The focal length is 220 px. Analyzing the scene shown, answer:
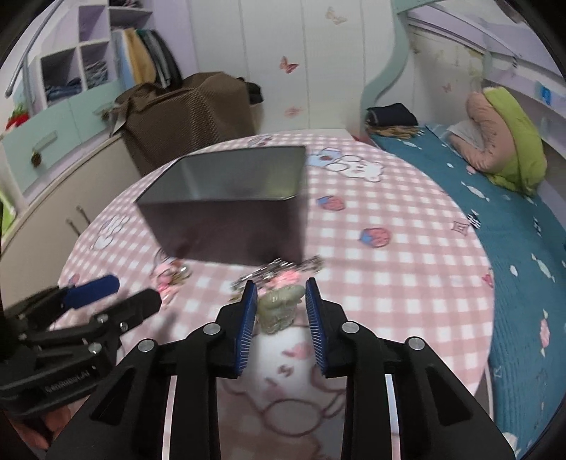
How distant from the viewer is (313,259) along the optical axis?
18.3 cm

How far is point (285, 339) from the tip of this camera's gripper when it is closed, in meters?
0.034

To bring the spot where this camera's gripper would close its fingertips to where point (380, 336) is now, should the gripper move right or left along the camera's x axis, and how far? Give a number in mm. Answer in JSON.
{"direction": "right", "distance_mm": 68}

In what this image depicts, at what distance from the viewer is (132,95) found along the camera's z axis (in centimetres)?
73.5

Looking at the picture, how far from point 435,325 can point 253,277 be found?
0.148 metres

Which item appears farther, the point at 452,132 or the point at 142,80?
the point at 452,132

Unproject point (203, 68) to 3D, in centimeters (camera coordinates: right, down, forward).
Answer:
(-53.1, -117.3, 114.4)

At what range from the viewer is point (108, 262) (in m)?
0.210

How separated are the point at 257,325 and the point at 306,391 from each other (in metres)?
0.058

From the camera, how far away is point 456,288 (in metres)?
0.135

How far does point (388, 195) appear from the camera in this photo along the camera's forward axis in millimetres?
239

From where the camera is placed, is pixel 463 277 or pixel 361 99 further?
pixel 361 99

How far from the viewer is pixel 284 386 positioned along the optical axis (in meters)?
0.111

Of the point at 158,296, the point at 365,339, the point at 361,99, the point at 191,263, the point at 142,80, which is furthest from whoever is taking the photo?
the point at 361,99

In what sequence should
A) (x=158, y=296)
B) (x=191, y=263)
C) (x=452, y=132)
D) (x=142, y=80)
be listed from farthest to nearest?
(x=452, y=132) > (x=142, y=80) > (x=191, y=263) > (x=158, y=296)

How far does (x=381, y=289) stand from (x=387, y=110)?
4.618 feet

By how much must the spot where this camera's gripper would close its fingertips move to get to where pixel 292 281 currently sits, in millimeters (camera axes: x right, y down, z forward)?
(9, -1, 38)

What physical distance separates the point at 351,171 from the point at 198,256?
0.229 metres

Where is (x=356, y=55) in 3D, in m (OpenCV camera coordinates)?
(0.519, -1.206, 1.026)

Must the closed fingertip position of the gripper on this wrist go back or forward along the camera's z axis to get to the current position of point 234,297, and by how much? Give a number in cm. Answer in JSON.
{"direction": "forward", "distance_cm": 3.4}

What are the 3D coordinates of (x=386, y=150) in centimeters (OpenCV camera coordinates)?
(58.7, -46.3, 102.9)

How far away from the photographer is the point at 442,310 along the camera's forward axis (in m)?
0.126

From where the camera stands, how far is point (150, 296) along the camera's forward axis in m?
0.120

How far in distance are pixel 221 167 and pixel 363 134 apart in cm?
146.2

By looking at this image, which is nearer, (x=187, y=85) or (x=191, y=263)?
(x=191, y=263)

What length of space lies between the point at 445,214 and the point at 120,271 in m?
0.378

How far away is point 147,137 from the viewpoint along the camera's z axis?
2.600 feet
